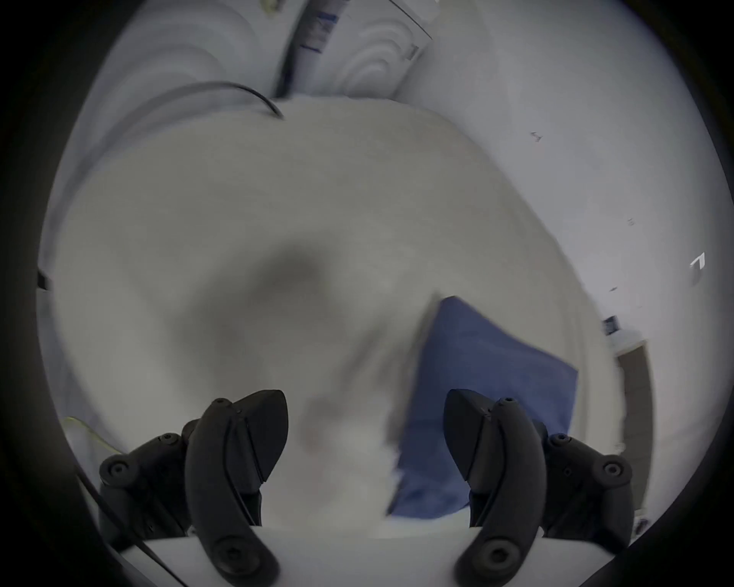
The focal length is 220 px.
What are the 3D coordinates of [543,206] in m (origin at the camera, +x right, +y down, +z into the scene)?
(0.846, -0.423, 0.764)

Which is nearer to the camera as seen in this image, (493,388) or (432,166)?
(493,388)

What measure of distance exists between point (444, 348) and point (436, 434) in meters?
0.07

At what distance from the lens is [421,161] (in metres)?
0.29

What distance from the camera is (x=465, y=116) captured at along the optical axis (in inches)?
27.68

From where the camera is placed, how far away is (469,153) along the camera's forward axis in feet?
1.55

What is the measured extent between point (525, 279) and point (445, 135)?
0.43 meters

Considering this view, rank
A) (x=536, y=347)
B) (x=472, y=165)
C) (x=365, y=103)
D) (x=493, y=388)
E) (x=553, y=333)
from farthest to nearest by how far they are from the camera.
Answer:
(x=472, y=165) → (x=365, y=103) → (x=553, y=333) → (x=536, y=347) → (x=493, y=388)

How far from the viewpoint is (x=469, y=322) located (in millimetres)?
193

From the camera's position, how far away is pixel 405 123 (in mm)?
349

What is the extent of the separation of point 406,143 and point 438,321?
0.29 metres

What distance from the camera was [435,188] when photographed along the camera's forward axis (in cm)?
26.5

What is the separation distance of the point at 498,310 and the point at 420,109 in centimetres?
63.0

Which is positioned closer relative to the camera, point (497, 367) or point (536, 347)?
point (497, 367)

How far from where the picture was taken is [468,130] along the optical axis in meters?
0.74

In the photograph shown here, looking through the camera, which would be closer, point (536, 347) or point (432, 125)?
point (536, 347)

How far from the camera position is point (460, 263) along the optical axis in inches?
8.91

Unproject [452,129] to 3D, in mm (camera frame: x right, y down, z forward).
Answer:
(287, -555, 555)

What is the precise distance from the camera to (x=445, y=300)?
193mm

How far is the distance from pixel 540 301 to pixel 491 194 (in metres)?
0.24

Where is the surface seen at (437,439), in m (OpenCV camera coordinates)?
(0.055, 0.113, 0.138)

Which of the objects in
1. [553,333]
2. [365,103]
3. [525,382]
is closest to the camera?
[525,382]

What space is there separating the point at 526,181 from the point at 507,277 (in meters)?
0.89
